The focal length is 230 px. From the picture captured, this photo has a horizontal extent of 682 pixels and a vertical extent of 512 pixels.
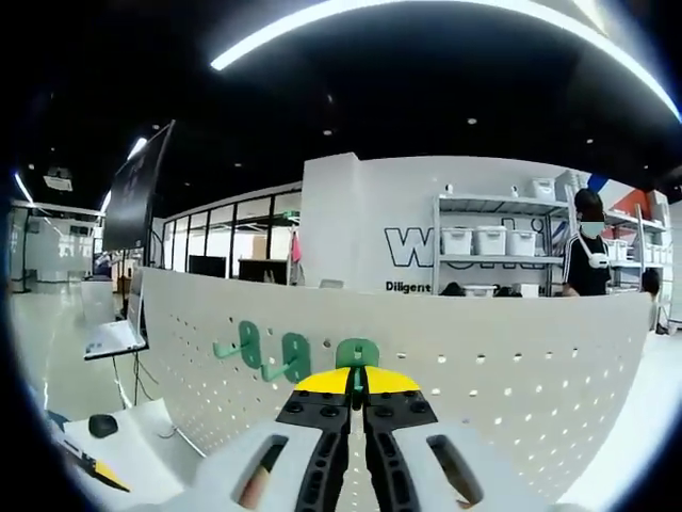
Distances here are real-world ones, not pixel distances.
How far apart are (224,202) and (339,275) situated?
3.371 metres

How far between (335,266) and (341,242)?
0.930ft

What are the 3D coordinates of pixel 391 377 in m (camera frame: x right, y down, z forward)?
(0.018, 0.055, 0.097)

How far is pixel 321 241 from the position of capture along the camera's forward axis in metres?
2.707

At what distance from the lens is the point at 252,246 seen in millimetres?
3929

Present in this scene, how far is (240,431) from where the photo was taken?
190 millimetres

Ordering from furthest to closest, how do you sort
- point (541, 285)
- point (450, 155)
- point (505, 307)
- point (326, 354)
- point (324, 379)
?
point (450, 155), point (541, 285), point (326, 354), point (505, 307), point (324, 379)

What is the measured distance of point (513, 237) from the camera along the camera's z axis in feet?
5.526

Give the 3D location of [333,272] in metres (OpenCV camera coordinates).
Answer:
(-0.233, 0.122, 2.631)

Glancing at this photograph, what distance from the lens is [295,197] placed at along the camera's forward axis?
11.796 ft

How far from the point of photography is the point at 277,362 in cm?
16.5

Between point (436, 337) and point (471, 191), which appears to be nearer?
point (436, 337)

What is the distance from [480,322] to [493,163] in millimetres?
2914

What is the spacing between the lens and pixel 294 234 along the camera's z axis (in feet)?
8.867

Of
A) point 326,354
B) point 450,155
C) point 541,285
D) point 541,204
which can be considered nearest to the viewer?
point 326,354

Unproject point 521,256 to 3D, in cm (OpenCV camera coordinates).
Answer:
(155.5, -5.1, 166.0)

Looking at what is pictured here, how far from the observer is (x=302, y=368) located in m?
0.157

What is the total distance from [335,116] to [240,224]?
9.615ft

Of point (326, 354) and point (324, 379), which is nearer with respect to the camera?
point (324, 379)

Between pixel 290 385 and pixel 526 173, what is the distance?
10.240 ft

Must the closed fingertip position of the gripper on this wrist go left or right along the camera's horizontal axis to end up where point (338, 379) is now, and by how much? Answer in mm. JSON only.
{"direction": "left", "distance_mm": 18}

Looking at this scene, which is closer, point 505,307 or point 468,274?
point 505,307

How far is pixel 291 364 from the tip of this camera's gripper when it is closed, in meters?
0.069

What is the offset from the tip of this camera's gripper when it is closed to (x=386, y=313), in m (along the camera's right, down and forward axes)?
(0.009, -0.024, 0.009)

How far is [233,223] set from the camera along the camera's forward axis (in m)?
4.070

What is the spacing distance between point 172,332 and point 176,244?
6.262 meters

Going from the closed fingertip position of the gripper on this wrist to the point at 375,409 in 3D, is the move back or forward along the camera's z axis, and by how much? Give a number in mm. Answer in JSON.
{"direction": "back", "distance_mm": 58}
